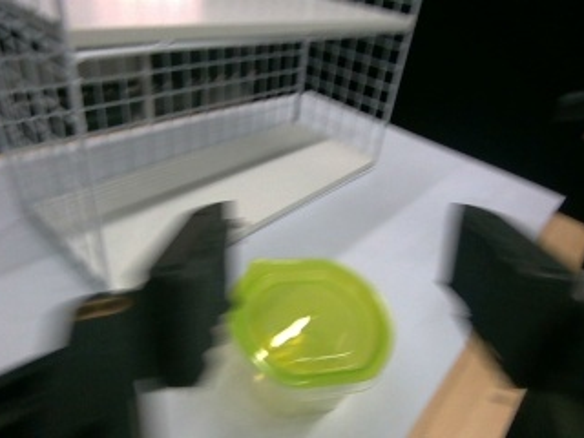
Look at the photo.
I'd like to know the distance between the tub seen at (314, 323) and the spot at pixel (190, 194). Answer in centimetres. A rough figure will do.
23
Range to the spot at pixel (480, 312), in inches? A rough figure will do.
3
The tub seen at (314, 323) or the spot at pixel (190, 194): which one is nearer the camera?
tub seen at (314, 323)
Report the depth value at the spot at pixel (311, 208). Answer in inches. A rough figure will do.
18
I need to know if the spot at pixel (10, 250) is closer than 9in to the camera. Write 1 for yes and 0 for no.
0
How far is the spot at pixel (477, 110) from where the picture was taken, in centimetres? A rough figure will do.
104
